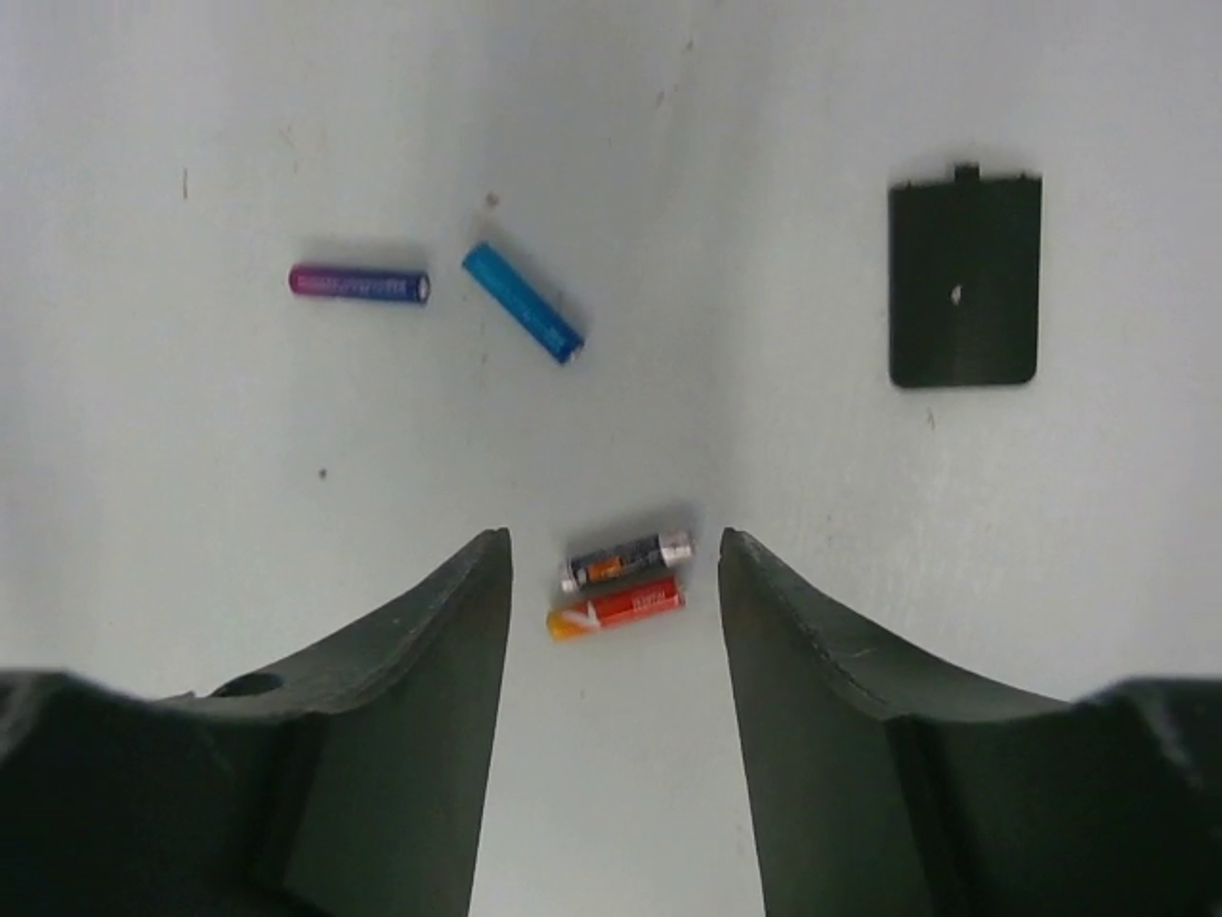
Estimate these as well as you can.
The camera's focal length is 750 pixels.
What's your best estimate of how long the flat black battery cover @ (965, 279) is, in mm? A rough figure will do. 59 mm
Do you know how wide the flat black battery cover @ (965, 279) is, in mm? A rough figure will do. 38 mm
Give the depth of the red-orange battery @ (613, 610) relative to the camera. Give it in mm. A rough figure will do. 227 mm
